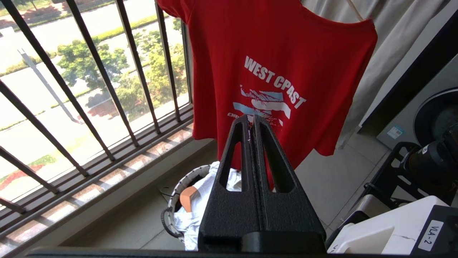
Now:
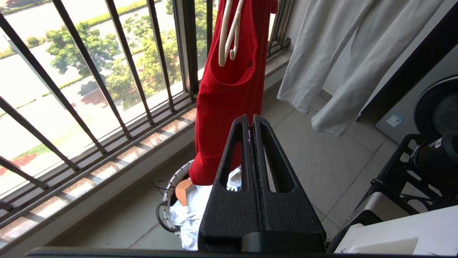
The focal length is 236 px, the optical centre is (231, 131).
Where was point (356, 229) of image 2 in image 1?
[348, 227]
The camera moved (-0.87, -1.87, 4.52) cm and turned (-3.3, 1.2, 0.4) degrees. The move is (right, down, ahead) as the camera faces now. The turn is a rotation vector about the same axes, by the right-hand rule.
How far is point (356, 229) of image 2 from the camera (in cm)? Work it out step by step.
In image 1: (348, 227)
Lens distortion: small
Without the rotation = (348, 227) rotated by (3.3, -1.2, -0.4) degrees = (340, 210)
Shift in y = 210 - 229 = -19 px
Pixels from centre = 210 - 131 = 79 px
Depth = (focal length * move down - pixels from centre * move ahead) / shift = (236 * (-1.87) - 79 * 4.52) / (-19) = (-441.32 - 357.08) / (-19) = -798.4 / (-19) = 42.0 cm
